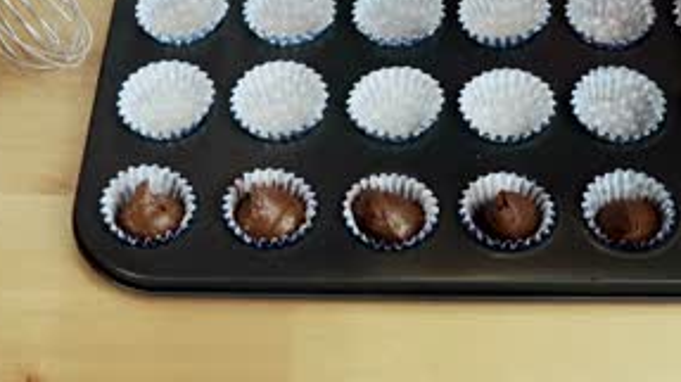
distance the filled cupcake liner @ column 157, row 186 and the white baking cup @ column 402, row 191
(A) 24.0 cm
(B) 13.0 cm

(B)

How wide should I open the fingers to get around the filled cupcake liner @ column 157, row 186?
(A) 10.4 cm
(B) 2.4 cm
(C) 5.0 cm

(C)

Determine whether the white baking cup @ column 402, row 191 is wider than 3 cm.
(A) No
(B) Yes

(B)

